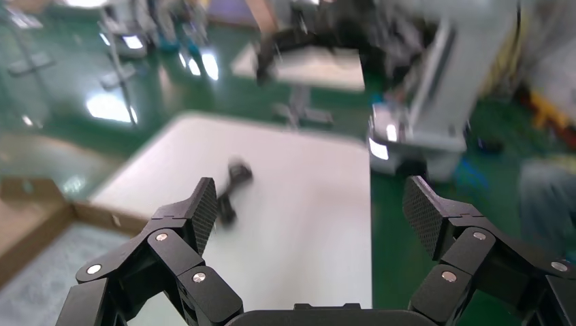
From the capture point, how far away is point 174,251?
97 millimetres

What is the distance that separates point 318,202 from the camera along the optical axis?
0.535 meters

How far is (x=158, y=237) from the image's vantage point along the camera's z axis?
0.340ft

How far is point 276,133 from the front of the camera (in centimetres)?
67.3

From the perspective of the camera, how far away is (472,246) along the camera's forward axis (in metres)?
0.096

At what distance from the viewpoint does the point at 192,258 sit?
0.094m

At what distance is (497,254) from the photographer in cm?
10.2

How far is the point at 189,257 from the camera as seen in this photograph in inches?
3.71
